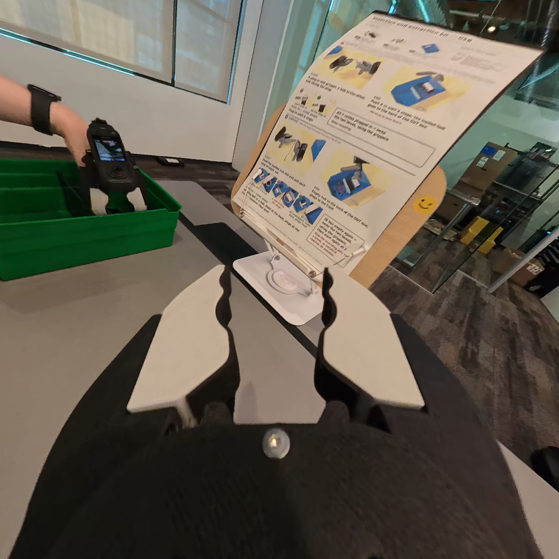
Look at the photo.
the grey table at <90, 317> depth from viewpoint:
13.9in
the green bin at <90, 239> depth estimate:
15.5in
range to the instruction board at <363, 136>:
14.2in
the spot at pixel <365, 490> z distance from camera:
1.7in
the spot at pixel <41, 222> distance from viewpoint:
12.9in
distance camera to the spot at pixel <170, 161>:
107.0in
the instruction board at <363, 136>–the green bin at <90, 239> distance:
18.5in
